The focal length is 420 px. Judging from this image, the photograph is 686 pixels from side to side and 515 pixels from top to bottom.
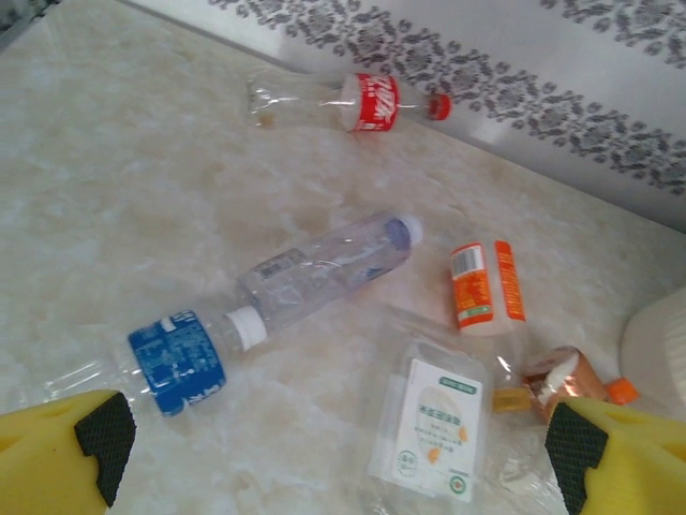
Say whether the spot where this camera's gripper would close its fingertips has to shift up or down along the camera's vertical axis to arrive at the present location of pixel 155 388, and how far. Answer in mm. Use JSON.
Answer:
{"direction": "down", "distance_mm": 46}

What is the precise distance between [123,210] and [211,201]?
0.08 meters

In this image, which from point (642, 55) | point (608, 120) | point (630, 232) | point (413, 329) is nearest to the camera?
point (413, 329)

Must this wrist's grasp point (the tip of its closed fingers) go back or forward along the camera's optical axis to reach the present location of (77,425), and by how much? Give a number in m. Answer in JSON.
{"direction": "back", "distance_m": 0.019}

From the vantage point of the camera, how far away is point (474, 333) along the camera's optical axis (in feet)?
1.28

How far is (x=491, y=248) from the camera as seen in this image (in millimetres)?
387

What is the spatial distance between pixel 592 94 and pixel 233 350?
0.47 metres

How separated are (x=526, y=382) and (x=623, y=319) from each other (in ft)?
0.66

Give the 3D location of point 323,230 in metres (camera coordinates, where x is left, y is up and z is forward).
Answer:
(0.013, 0.031, 0.423)

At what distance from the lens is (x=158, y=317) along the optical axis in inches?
13.44

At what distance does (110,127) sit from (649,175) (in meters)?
0.64

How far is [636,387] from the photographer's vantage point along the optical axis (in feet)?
1.38

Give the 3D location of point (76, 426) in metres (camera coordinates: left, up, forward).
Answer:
(0.046, -0.030, 0.075)

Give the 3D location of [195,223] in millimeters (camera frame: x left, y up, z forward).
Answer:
(130, 34, 389)

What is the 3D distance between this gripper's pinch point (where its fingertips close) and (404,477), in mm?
225

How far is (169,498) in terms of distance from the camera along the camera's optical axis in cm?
28.7

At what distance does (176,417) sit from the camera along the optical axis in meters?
0.31

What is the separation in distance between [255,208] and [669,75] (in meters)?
0.45

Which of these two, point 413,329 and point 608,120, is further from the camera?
point 608,120

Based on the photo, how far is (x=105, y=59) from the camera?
1.486 feet

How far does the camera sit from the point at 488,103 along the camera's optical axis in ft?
1.68

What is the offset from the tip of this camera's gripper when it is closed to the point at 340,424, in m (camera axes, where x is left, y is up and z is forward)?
(-0.003, -0.097, 0.246)

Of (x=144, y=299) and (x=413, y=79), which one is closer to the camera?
(x=144, y=299)

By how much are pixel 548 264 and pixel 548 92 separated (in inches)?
7.80

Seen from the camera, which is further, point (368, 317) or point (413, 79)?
point (413, 79)

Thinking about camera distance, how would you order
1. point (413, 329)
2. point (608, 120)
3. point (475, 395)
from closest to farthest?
1. point (475, 395)
2. point (413, 329)
3. point (608, 120)

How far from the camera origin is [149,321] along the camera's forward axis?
1.110 ft
